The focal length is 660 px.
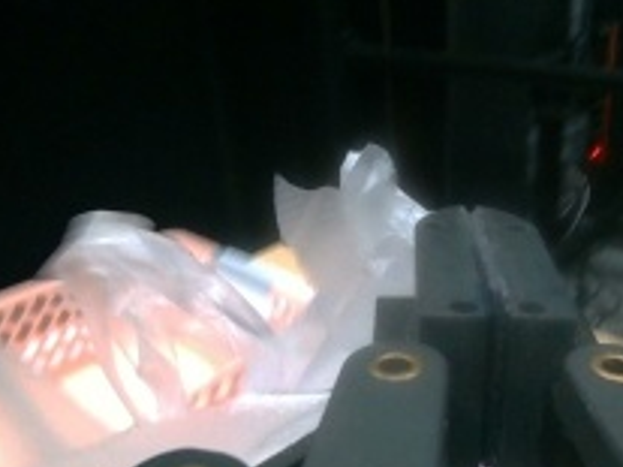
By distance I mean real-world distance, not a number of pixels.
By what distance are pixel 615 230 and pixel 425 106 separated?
91.9cm

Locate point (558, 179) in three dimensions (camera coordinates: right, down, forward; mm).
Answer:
(751, -166, 1906)

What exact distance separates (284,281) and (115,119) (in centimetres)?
90.5

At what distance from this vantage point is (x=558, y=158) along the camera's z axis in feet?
6.24

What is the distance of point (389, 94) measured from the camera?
61.69 inches

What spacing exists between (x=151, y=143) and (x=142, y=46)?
0.18m

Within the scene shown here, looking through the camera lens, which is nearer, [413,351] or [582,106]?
[413,351]

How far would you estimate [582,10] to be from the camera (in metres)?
1.92

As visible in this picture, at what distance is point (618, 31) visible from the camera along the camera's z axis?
1.92 metres

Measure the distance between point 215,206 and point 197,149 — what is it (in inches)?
5.43

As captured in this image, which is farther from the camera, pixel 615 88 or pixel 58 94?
pixel 58 94

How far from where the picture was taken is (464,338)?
0.08 meters

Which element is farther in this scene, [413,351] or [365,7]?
[365,7]

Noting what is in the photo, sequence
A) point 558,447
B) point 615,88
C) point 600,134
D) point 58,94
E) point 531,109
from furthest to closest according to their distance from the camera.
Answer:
1. point 600,134
2. point 531,109
3. point 58,94
4. point 615,88
5. point 558,447

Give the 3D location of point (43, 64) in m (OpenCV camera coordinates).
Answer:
(-0.435, -0.279, 1.170)

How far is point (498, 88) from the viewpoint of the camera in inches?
62.15

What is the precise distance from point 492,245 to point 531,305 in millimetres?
20

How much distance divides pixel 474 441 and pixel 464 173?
5.034 feet

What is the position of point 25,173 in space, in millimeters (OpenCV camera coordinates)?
(-468, -100, 1182)

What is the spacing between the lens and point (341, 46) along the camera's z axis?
1.57 m

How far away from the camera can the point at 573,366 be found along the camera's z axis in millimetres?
68

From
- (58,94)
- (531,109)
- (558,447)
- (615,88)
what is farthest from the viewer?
(531,109)

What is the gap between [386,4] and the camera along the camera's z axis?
152.8 centimetres
